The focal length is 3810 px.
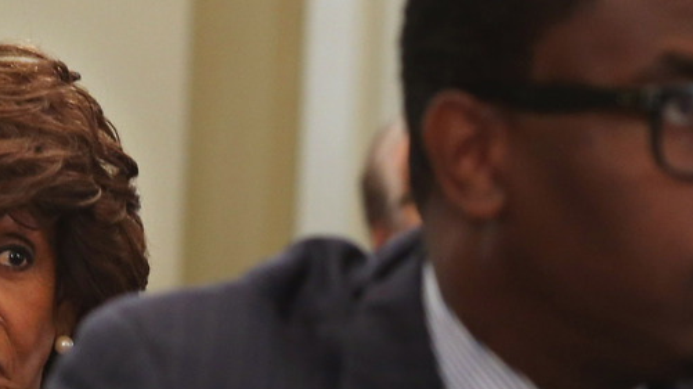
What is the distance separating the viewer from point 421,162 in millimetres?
3515

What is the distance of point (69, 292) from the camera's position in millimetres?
5446

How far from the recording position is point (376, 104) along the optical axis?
935 cm

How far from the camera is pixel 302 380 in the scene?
335cm

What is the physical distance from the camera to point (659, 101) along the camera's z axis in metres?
3.05

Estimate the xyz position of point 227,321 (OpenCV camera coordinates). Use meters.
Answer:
(-0.11, 0.12, 3.44)

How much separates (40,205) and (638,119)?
7.52 ft

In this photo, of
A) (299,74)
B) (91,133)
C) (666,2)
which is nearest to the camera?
(666,2)

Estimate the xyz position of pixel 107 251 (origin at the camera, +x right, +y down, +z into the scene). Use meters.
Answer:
(-0.34, 0.08, 5.41)

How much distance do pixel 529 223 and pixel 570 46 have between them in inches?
6.6

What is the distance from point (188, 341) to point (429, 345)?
22 centimetres

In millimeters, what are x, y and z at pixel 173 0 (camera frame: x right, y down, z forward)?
(-451, -505, 9927)

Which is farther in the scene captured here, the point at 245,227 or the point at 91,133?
the point at 245,227

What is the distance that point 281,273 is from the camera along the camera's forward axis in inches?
140

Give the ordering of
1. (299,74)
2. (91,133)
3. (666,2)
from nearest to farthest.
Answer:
(666,2) → (91,133) → (299,74)

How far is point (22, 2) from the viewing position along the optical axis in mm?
9713

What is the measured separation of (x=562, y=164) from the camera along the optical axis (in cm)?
317

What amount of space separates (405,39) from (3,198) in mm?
1755

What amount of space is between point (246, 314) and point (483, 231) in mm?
250

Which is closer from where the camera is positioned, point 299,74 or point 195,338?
point 195,338

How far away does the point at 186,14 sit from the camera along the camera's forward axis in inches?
390

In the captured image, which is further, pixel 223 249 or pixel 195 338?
pixel 223 249

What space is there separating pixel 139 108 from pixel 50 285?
4.47m
